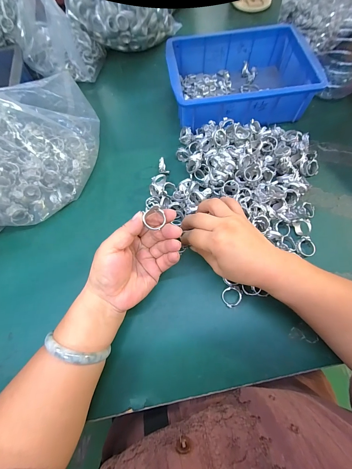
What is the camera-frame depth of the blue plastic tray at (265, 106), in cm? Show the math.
Opposite edges: (172, 90), (324, 70)
Physical size across the line of sight ≈ 28.4 cm
Apparent size = √((324 - 172)² + (90 - 70)²) = 153 px
Focal length ≈ 220 px
Depth = focal length × physical size / apparent size = 220 × 28.4 / 153 = 40.8 cm
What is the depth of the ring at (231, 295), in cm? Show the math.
Opposite edges: (230, 286), (230, 308)
Physical size across the line of sight ≈ 2.9 cm
Apparent size = 308 - 286 = 22 px
Depth = focal length × physical size / apparent size = 220 × 2.9 / 22 = 29.0 cm
